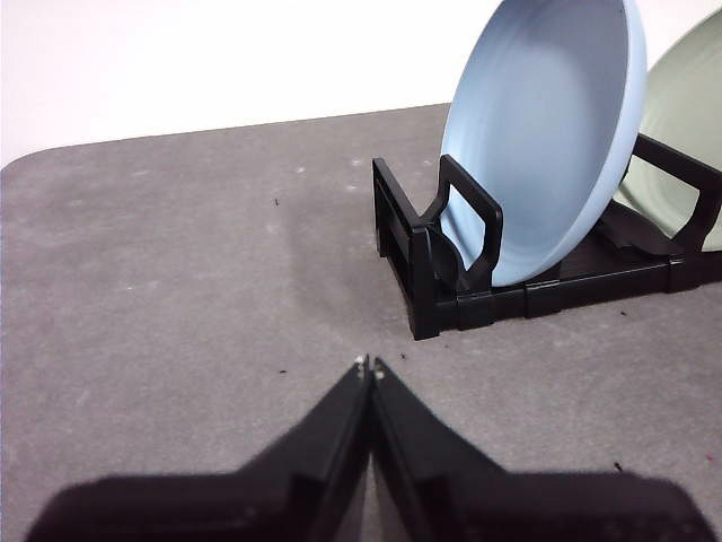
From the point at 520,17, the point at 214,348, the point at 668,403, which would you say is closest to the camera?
the point at 668,403

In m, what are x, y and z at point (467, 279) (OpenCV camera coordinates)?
(0.062, 0.005, 0.325)

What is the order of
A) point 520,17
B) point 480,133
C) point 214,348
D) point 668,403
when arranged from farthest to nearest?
point 480,133, point 520,17, point 214,348, point 668,403

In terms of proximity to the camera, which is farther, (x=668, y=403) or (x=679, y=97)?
(x=679, y=97)

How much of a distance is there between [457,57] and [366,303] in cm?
52.6

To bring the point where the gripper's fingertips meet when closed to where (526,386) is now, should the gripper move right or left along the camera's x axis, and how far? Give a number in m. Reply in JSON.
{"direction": "right", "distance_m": 0.085}

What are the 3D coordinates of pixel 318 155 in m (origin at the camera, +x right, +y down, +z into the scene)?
(-0.061, -0.139, 0.611)

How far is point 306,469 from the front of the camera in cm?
7.9

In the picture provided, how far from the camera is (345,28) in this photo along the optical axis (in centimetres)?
69.8

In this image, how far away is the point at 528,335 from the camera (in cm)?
31.9

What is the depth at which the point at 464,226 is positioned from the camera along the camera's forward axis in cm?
39.4

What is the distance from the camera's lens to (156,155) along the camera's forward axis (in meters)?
0.646

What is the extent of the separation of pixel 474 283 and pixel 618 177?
10.4cm

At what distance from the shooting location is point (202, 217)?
1.602ft

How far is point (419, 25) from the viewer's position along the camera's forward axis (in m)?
0.713

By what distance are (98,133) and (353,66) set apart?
1.201ft

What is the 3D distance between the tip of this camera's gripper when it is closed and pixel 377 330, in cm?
21.0

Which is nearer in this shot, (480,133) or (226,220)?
(480,133)

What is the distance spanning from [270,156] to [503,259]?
379 millimetres

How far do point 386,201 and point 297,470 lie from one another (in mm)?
301

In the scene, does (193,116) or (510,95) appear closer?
(510,95)

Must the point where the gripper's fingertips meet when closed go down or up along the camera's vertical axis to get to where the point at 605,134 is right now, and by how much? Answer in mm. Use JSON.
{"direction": "up", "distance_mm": 101}

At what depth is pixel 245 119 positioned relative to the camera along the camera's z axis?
73.6cm

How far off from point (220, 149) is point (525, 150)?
42.5 centimetres

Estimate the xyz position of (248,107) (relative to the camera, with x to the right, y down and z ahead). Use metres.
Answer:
(-0.172, -0.233, 0.730)

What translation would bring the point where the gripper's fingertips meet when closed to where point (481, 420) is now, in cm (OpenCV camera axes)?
(5.7, 4.7, 14.2)

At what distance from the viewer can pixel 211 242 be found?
0.445 m
